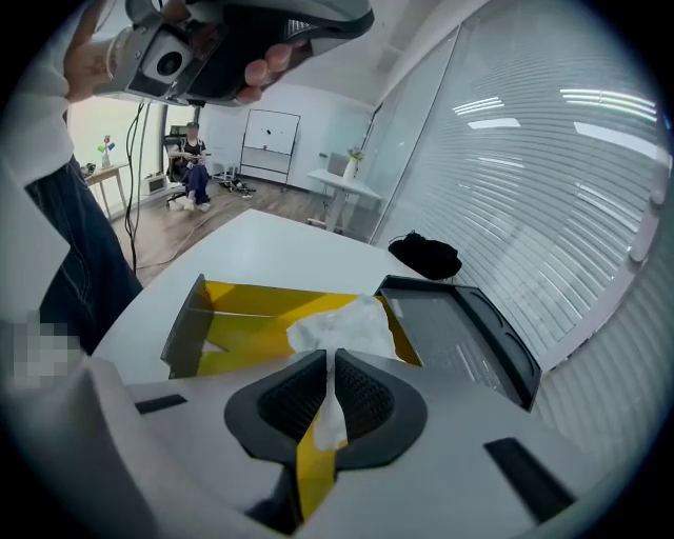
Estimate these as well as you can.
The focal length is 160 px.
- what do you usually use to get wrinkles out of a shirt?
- an iron
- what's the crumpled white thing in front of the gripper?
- looks like tissue or thin plastic
- Is it the white counter at (241, 247) or the crumpled white paper wad at (343, 320) that's closer to the camera? Return JSON.
- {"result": "crumpled white paper wad"}
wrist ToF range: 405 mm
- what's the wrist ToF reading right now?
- The wrist ToF reads 405 mm.
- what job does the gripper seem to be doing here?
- handling crumpled white material at a yellow-lined box
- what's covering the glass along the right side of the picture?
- horizontal blinds
